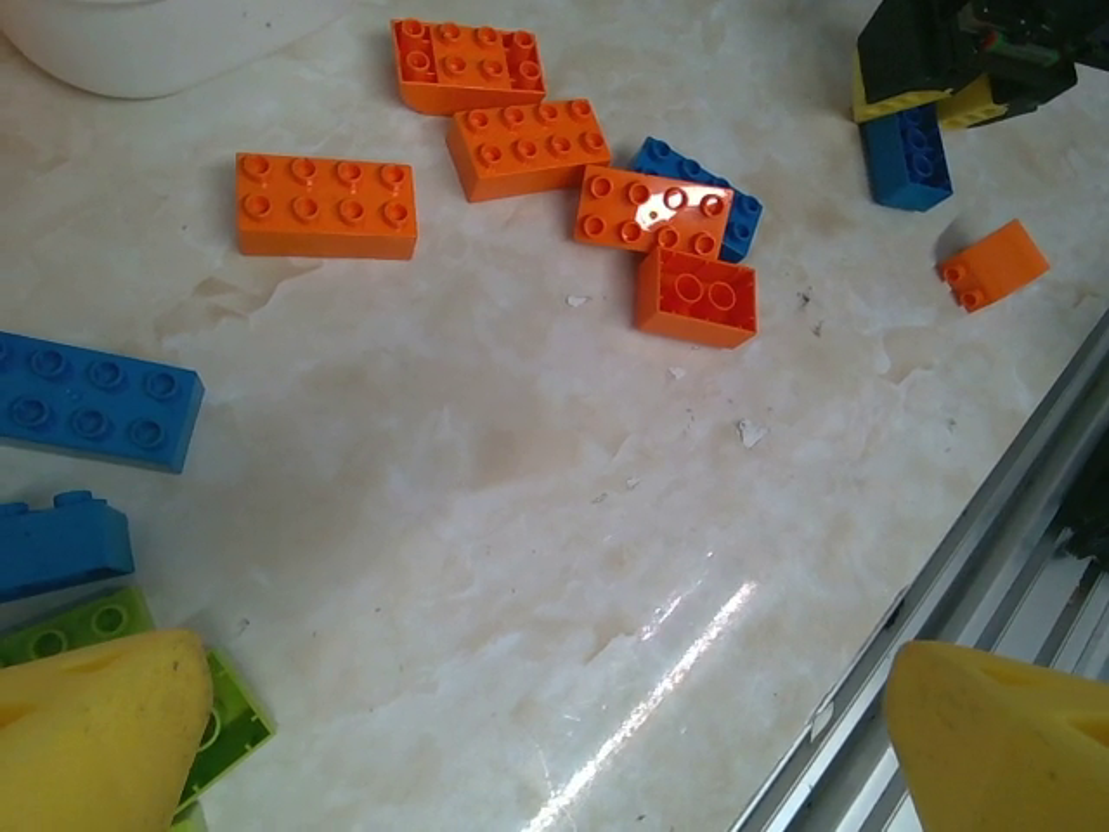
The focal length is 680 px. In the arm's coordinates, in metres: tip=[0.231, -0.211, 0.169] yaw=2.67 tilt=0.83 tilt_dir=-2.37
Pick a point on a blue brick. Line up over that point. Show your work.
Blue brick: at (71, 399)
Spot straight below the gripper: (400, 654)
Offset right in the picture ≈ -0.107 m
Offset up in the picture ≈ 0.073 m
Picture right, in the arm's axes = (cos(yaw), sin(yaw)) = (cos(2.67), sin(2.67)) = (-0.891, 0.454)
Picture up, in the arm's axes = (-sin(yaw), cos(yaw)) = (-0.454, -0.891)
Move = offset right × picture right + offset up × picture up = -0.107 × (-0.891, 0.454) + 0.073 × (-0.454, -0.891) = (0.062, -0.114) m
New position = tip + move = (0.231, -0.211) + (0.062, -0.114) = (0.293, -0.325) m
Length of the move = √(0.062² + (-0.114)²) = 0.130 m
Lined up to begin with (within 0.02 m)? 0.130 ≥ 0.02, so no
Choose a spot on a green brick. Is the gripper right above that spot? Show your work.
Green brick: at (101, 619)
Spot straight below the gripper: (400, 654)
Offset right in the picture ≈ -0.090 m
Offset up in the picture ≈ 0.009 m
Picture right, in the arm's axes = (cos(yaw), sin(yaw)) = (cos(2.67), sin(2.67)) = (-0.891, 0.454)
Picture up, in the arm's axes = (-sin(yaw), cos(yaw)) = (-0.454, -0.891)
Move = offset right × picture right + offset up × picture up = -0.090 × (-0.891, 0.454) + 0.009 × (-0.454, -0.891) = (0.076, -0.049) m
New position = tip + move = (0.231, -0.211) + (0.076, -0.049) = (0.307, -0.260) m
Length of the move = √(0.076² + (-0.049)²) = 0.090 m
Lined up (within 0.02 m)? 0.090 ≥ 0.02, so no
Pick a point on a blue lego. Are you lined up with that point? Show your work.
Blue lego: at (71, 545)
Spot straight below the gripper: (400, 654)
Offset right in the picture ≈ -0.096 m
Offset up in the picture ≈ 0.028 m
Picture right, in the arm's axes = (cos(yaw), sin(yaw)) = (cos(2.67), sin(2.67)) = (-0.891, 0.454)
Picture up, in the arm's axes = (-sin(yaw), cos(yaw)) = (-0.454, -0.891)
Move = offset right × picture right + offset up × picture up = -0.096 × (-0.891, 0.454) + 0.028 × (-0.454, -0.891) = (0.073, -0.069) m
New position = tip + move = (0.231, -0.211) + (0.073, -0.069) = (0.304, -0.280) m
Length of the move = √(0.073² + (-0.069)²) = 0.100 m
Lined up (within 0.02 m)? 0.100 ≥ 0.02, so no
